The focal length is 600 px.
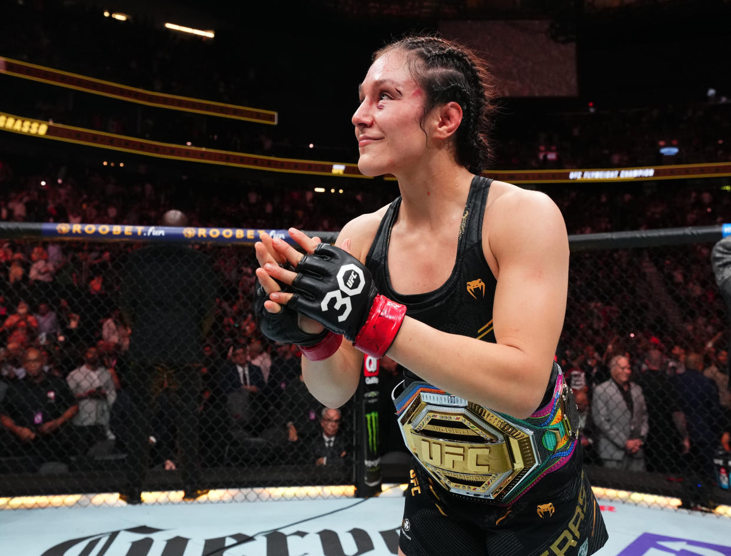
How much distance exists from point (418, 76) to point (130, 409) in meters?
2.69

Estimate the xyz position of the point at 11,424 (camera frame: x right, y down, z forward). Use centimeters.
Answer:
(-209, 87, 356)

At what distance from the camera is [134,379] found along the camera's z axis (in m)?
3.27

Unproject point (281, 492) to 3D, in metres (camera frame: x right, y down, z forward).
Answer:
(-0.46, 1.17, 3.30)

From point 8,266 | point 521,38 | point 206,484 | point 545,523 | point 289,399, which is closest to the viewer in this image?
point 545,523

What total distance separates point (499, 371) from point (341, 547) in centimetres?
190

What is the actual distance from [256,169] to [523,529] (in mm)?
10727

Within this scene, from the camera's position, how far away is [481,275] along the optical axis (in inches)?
45.5

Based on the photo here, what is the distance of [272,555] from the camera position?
8.04 feet

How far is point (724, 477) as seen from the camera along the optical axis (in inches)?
124

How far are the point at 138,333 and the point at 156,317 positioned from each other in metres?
0.13

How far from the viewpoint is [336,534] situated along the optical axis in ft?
8.77

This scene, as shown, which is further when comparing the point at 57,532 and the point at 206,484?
the point at 206,484

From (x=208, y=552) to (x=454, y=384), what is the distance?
6.46 feet

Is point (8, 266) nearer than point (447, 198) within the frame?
No

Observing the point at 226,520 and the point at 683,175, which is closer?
the point at 226,520

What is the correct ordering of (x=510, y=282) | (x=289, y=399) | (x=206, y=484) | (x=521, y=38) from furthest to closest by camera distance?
(x=521, y=38), (x=289, y=399), (x=206, y=484), (x=510, y=282)

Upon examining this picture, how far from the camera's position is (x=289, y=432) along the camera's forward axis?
12.7 feet

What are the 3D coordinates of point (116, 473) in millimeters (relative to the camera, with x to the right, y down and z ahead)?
(-1320, 1036, 3195)

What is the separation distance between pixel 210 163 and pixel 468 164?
398 inches

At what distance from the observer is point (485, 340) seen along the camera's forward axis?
117 centimetres

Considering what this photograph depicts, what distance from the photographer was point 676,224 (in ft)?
37.7

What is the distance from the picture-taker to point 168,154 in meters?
10.4
